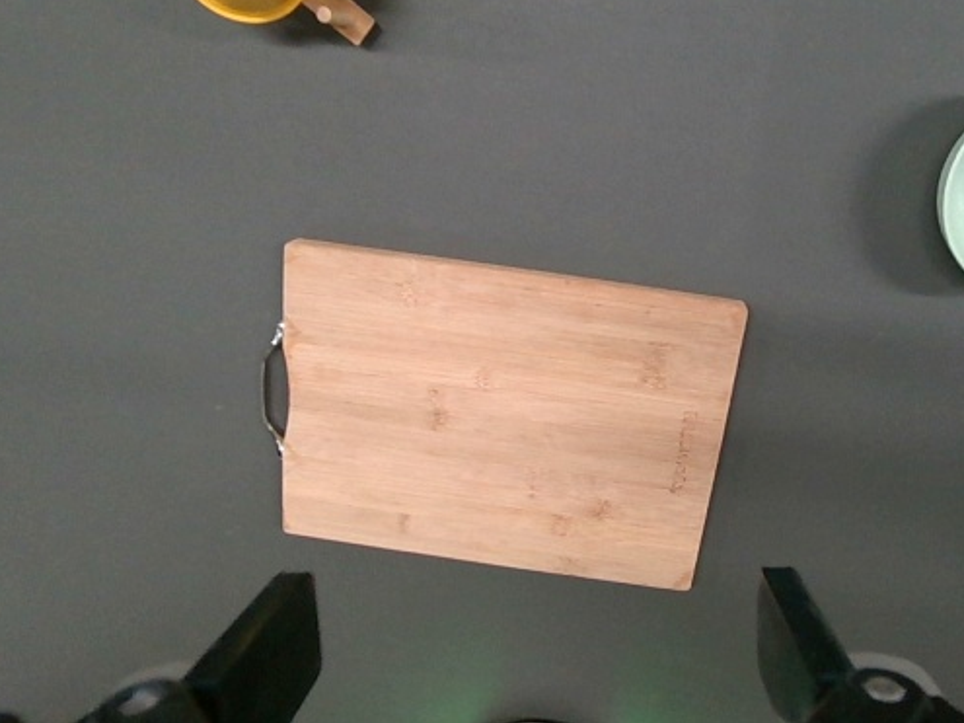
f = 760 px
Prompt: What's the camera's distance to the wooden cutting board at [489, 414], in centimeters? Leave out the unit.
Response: 56.6

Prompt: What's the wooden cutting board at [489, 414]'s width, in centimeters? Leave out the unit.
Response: 32.7

